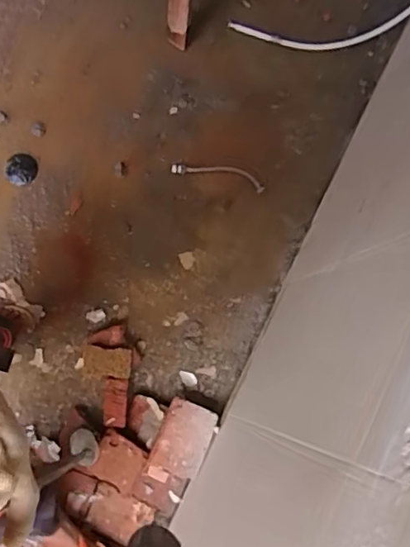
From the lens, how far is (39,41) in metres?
1.334

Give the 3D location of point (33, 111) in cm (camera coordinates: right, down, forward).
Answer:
(-44.1, -41.5, 132.1)

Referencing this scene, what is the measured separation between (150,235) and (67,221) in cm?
21.0

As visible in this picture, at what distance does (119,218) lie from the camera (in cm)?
134.8

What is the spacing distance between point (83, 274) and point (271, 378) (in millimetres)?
497

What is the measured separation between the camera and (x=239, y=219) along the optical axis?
139.9cm

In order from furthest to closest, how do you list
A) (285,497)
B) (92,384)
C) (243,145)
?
(243,145), (92,384), (285,497)

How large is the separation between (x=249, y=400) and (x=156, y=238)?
17.74 inches

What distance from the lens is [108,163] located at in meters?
1.338

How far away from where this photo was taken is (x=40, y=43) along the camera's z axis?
1.334m

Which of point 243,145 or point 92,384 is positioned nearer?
point 92,384

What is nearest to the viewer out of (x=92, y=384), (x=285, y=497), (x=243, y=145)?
(x=285, y=497)

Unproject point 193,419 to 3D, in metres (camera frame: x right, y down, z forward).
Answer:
(-0.036, 0.315, 1.204)

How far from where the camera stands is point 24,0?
134.9cm

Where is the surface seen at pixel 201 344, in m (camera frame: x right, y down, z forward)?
(-0.021, 0.169, 1.339)

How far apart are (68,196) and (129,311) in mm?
326

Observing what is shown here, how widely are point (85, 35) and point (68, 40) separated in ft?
0.151

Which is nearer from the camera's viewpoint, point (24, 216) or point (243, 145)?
point (24, 216)

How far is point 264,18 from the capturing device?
1469mm

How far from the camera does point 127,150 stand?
1.348 meters

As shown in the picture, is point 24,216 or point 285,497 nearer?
point 285,497

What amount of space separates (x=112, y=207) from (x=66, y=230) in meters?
0.128

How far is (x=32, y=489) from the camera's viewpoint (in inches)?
16.73
